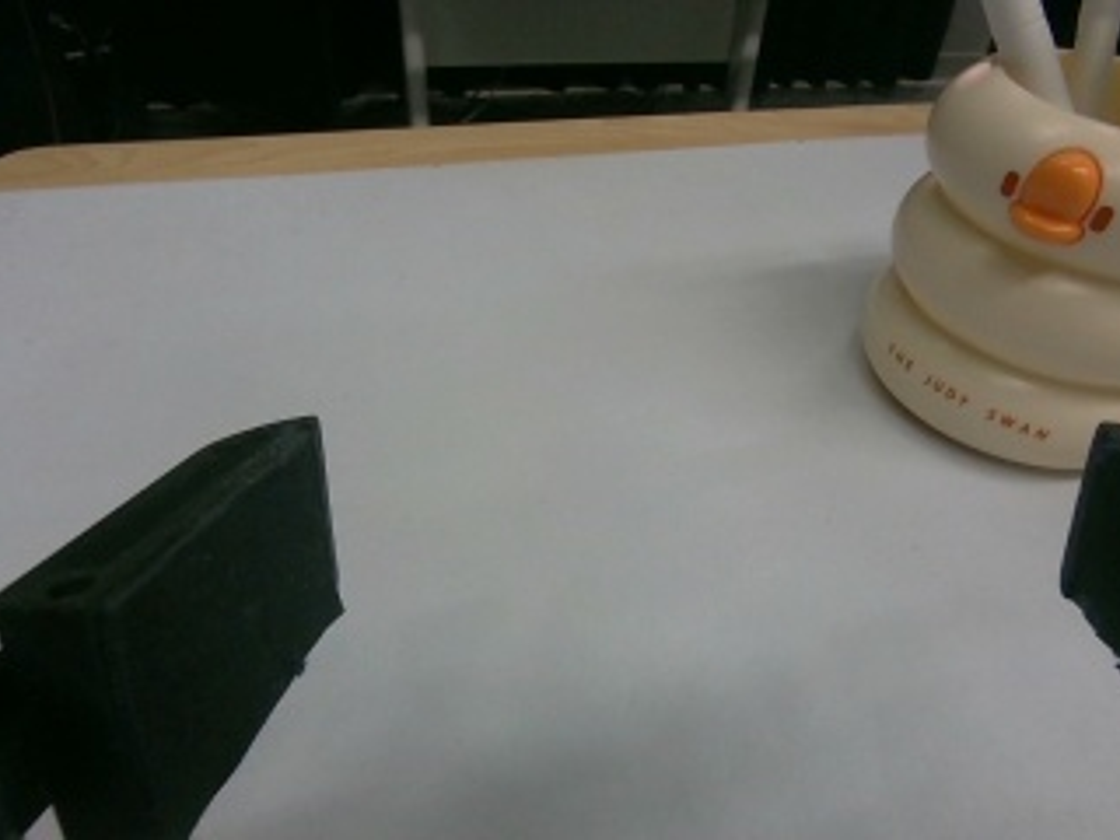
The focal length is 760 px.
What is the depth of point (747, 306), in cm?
29.0
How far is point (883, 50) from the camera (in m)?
2.40
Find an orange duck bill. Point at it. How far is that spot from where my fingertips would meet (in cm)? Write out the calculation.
Where the fingertips would meet: pixel (691, 472), depth ≈ 11.4 cm
Orange duck bill: pixel (1055, 194), depth ≈ 17.9 cm
Ahead = object depth − fingertip depth = 17.9 − 11.4 = 6.5 cm
Right of the fingertips ≈ 9.2 cm
Down from the fingertips ≈ -6.1 cm
Distance = √(ahead² + right² + down²) = √(6.5² + 9.2² + (-6.1)²) = 12.8 cm
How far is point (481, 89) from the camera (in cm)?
188.4
